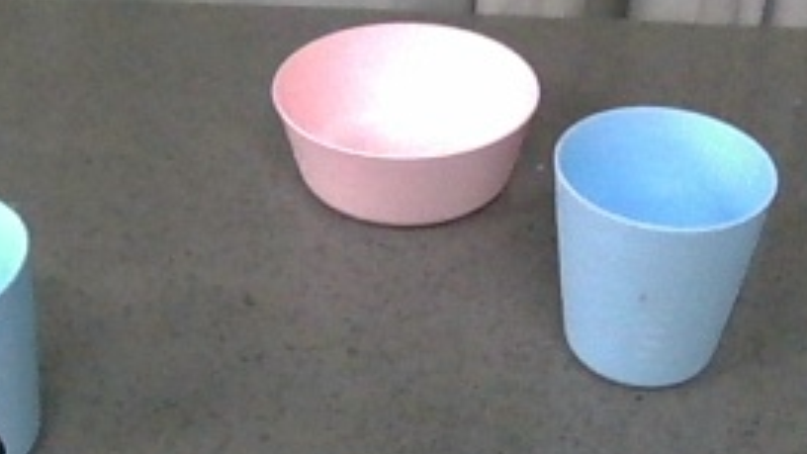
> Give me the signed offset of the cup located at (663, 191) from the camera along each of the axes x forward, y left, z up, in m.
(0.460, -0.106, -0.007)
